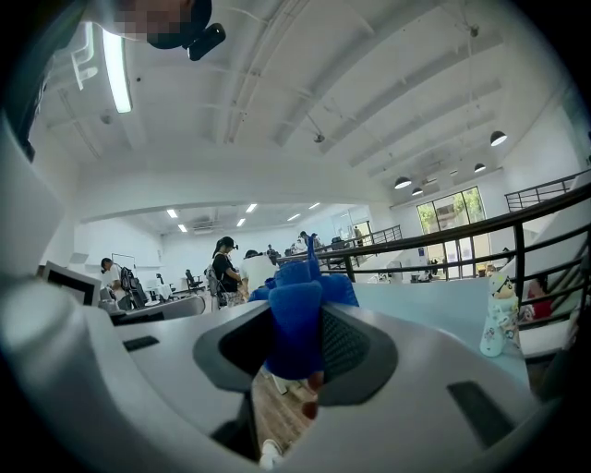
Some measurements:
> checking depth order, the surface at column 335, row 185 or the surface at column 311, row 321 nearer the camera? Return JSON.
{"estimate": "surface at column 311, row 321"}
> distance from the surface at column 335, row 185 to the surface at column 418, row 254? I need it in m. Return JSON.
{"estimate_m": 7.06}
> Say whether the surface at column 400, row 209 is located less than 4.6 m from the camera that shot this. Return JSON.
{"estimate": false}
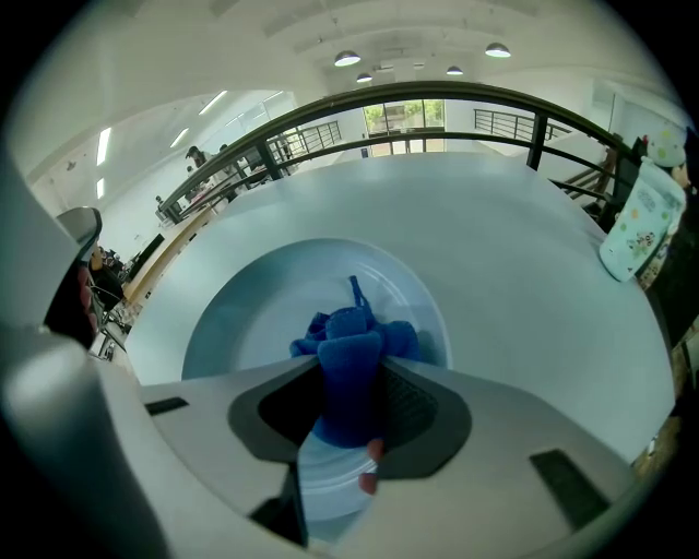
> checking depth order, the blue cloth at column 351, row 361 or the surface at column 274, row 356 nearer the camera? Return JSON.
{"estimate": "blue cloth at column 351, row 361"}
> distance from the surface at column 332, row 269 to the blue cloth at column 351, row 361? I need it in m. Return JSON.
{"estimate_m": 0.12}
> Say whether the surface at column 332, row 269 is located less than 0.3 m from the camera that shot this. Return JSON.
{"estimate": true}
